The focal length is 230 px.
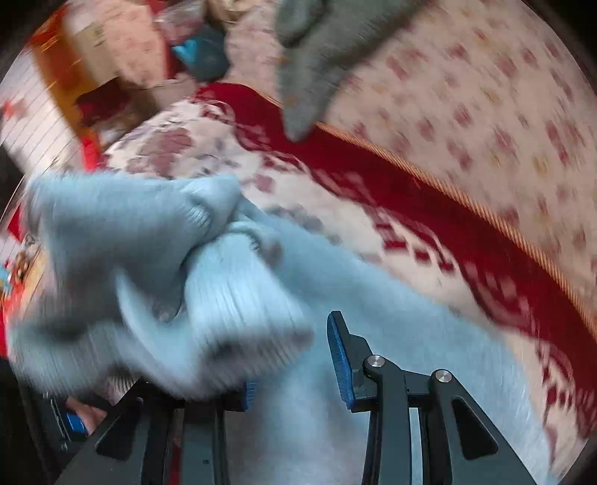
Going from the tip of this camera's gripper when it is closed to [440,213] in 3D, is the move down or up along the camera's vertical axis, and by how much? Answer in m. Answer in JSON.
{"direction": "up", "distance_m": 0.092}

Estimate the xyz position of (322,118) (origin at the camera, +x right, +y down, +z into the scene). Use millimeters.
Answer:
(48, -246, 354)

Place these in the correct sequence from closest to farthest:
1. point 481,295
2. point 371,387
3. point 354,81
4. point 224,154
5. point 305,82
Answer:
point 371,387 → point 481,295 → point 354,81 → point 305,82 → point 224,154

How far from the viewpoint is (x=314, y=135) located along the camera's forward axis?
1.227 ft

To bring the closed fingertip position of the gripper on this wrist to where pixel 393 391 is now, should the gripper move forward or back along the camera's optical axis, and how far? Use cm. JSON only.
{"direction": "back", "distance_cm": 7.1}

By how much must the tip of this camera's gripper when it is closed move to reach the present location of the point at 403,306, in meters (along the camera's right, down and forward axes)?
(0.072, -0.003, 0.010)

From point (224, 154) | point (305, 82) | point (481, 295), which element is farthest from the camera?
point (224, 154)

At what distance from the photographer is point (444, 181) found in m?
0.242

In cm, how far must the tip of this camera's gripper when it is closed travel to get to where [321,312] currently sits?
3.1

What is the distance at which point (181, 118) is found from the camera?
1.475 ft

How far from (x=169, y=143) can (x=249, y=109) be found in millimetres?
202

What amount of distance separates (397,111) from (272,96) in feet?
1.016

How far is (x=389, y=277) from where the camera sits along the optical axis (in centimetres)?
15.7

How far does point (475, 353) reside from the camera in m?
0.105

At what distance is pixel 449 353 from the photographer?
11.2cm

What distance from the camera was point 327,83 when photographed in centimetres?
30.2

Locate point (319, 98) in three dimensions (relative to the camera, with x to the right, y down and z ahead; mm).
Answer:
(42, -273, 327)

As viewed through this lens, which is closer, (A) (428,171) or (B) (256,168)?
(A) (428,171)

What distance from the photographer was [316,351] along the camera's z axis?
5.50 inches

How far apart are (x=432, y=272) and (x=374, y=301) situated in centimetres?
10.4

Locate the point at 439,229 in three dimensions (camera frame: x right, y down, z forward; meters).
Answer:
(0.176, -0.033, 0.240)

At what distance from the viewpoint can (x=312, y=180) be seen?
334 millimetres

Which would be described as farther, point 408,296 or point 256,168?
point 256,168

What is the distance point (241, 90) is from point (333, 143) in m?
0.336

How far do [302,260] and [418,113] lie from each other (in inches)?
10.39

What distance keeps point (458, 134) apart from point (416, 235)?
0.149m

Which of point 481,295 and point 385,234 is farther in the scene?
point 385,234
